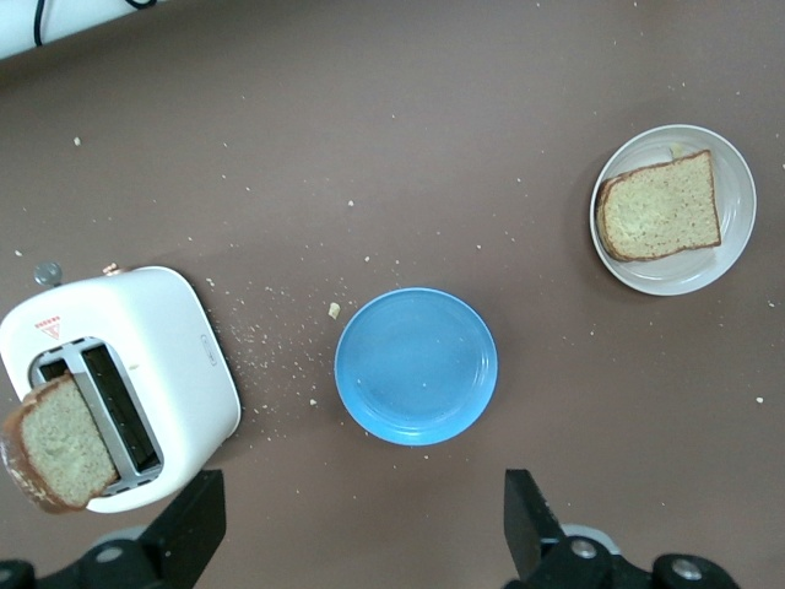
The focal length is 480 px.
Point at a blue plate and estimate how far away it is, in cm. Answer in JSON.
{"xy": [416, 366], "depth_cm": 59.2}
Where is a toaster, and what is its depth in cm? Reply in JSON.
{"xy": [149, 356], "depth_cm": 43.6}
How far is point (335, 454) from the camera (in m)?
0.615
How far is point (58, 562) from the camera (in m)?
0.633
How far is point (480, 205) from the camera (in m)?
0.572
